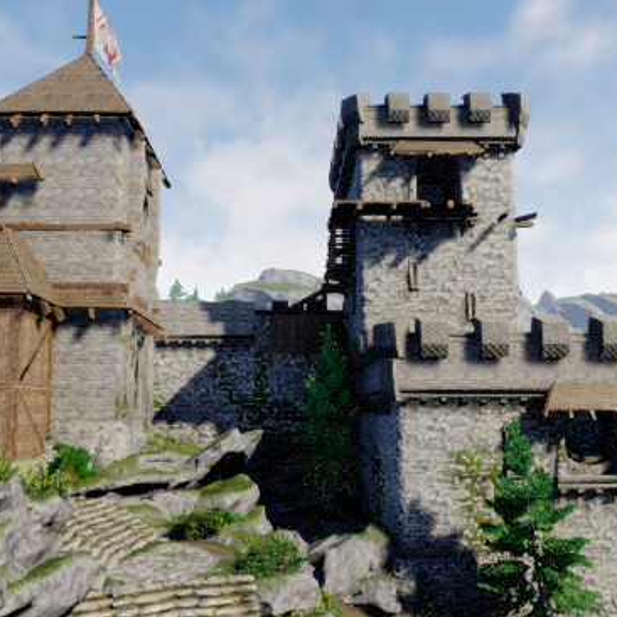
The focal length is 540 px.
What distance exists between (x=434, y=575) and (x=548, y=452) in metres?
8.36

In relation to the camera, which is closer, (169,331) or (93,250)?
(93,250)

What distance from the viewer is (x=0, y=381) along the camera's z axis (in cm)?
2014

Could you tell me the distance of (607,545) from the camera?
26.2 meters

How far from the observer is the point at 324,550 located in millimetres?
27265

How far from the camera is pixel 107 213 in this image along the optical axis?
2487cm

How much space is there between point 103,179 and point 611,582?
1219 inches

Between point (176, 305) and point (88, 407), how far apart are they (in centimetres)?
1773

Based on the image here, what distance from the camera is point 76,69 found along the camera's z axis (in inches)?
1111

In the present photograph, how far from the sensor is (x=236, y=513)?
80.3 feet

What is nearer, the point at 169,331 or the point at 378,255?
the point at 378,255

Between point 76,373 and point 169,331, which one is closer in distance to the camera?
point 76,373

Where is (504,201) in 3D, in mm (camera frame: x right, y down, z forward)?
(12302, -6617, 35115)

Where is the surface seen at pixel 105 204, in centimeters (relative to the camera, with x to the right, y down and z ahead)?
(-938, -471, 2494)

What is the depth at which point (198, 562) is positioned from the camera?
1681 cm

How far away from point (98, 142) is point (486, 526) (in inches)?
978

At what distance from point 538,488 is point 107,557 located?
1713 centimetres

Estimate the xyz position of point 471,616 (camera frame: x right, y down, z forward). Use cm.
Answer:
(761, 1445, 2451)

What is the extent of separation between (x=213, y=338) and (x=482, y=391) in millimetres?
20653

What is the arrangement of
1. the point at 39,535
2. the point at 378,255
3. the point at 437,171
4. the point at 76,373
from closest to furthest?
the point at 39,535 < the point at 76,373 < the point at 378,255 < the point at 437,171

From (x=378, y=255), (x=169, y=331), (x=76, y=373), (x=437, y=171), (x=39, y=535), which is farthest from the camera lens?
(x=169, y=331)

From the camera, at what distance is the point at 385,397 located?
2694 cm

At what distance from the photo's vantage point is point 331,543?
89.8 ft
